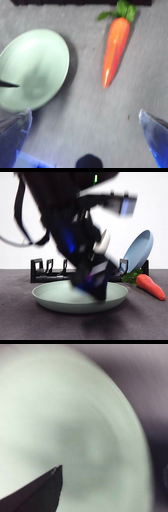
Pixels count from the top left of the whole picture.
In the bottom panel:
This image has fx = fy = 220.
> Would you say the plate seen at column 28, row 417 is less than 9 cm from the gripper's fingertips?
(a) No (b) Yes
a
